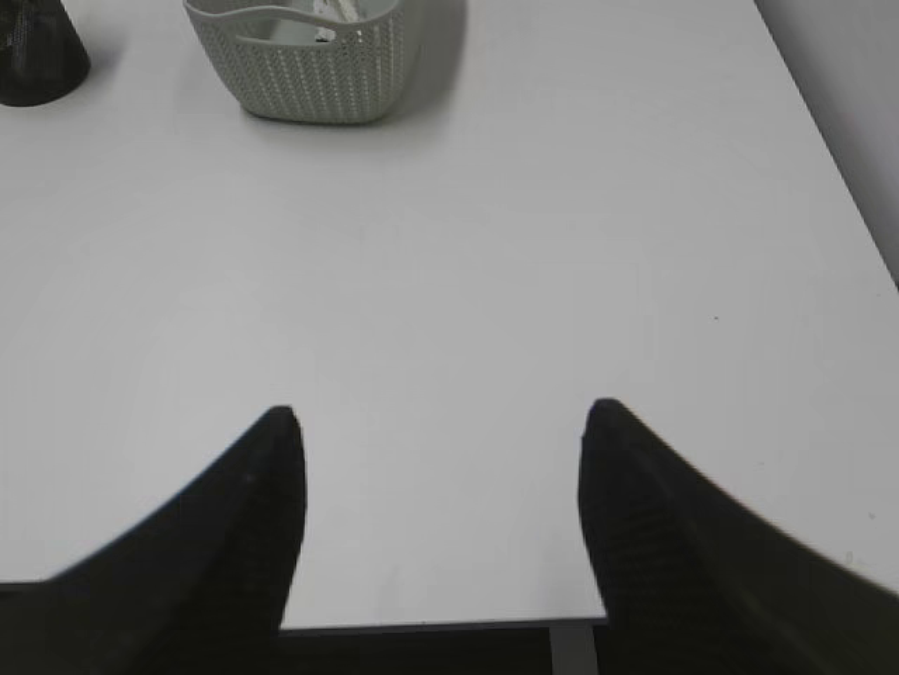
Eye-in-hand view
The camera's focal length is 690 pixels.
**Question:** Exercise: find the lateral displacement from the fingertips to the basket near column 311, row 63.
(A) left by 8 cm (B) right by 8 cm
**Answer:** A

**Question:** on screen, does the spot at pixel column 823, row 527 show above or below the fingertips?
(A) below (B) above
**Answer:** A

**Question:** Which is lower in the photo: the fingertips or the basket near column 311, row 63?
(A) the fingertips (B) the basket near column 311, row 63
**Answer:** A

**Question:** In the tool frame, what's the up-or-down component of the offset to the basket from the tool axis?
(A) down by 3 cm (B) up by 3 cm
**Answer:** B

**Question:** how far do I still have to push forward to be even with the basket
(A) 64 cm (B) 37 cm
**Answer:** B

